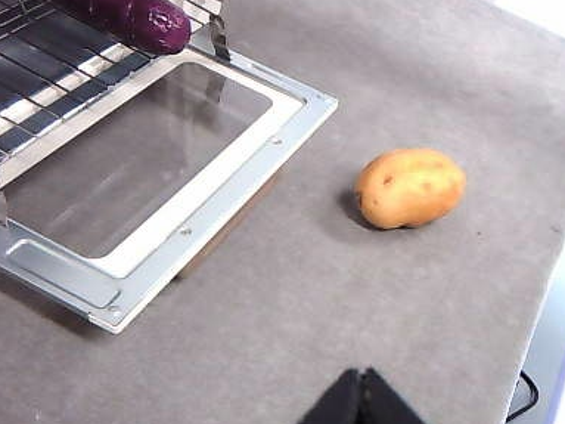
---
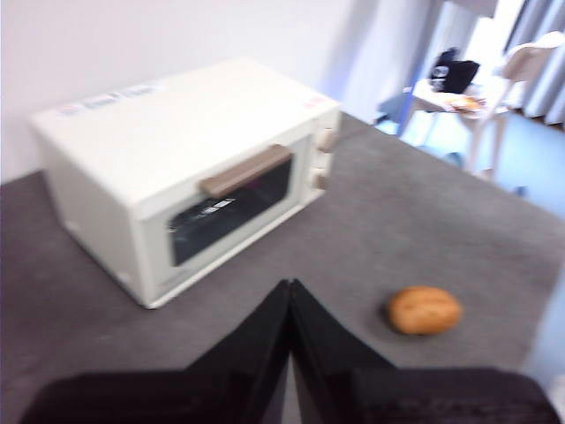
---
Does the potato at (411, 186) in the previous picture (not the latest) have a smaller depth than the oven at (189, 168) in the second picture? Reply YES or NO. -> NO.
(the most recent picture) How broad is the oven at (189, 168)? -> 27.4 cm.
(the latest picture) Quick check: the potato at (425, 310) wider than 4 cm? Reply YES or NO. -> YES.
